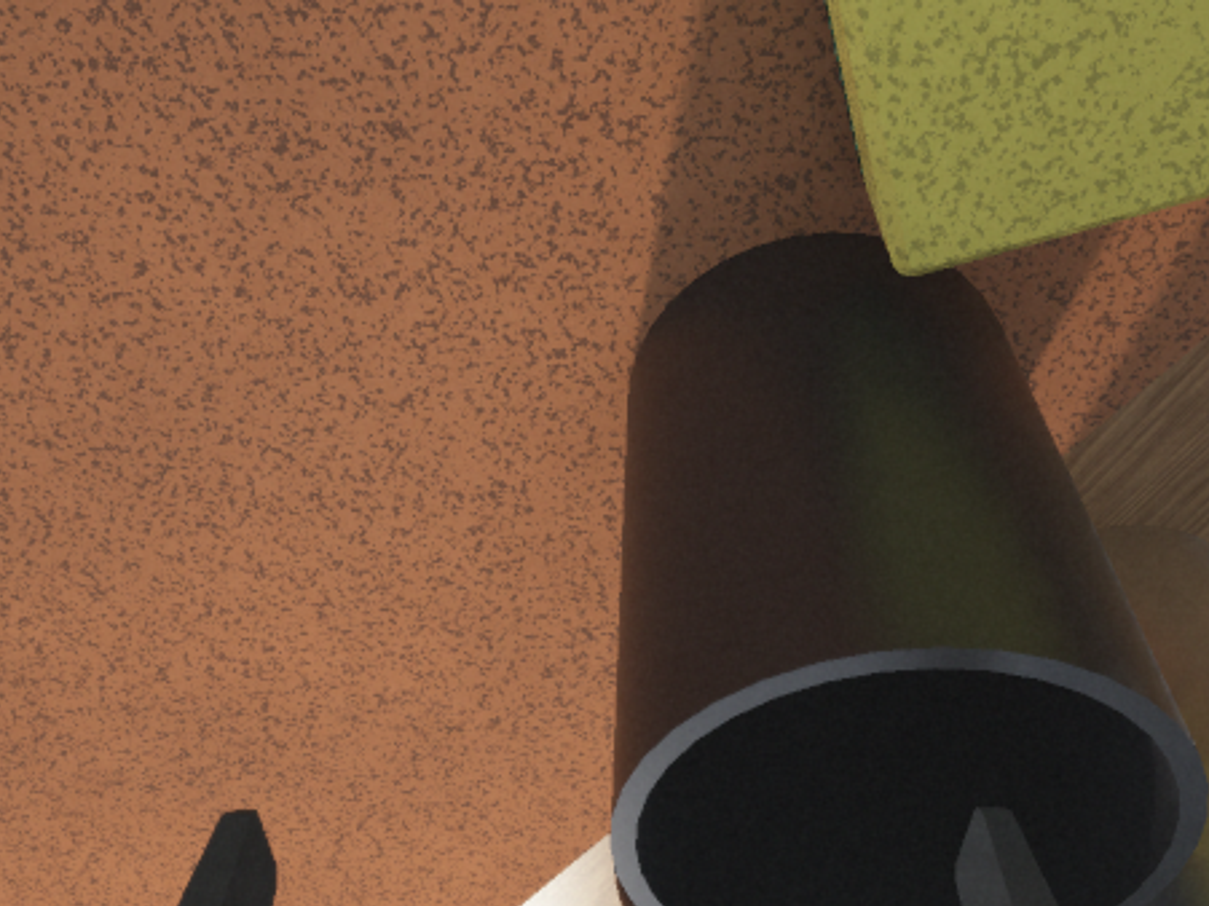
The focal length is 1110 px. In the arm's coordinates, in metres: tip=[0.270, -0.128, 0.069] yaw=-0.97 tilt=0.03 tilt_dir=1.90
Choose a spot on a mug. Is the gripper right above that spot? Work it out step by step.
Mug: pixel (848, 548)
Spot straight below the gripper: (633, 358)
Offset right in the image ≈ 0.025 m
Offset up in the image ≈ 0.024 m, ignoring height (the point only appears below the landing spot because of the viewpoint)
Image right, in the arm's axes = (cos(yaw), sin(yaw)) = (cos(-0.97), sin(-0.97)) = (0.565, -0.825)
Image up, in the arm's axes = (-sin(yaw), cos(yaw)) = (0.825, 0.565)
Move = offset right × image right + offset up × image up = 0.025 × (0.565, -0.825) + 0.024 × (0.825, 0.565) = (0.034, -0.007) m
New position = tip + move = (0.270, -0.128) + (0.034, -0.007) = (0.304, -0.135) m
Distance to move = √(0.034² + (-0.007)²) = 0.035 m
Lined up (within 0.02 m)? 0.035 ≥ 0.02, so no
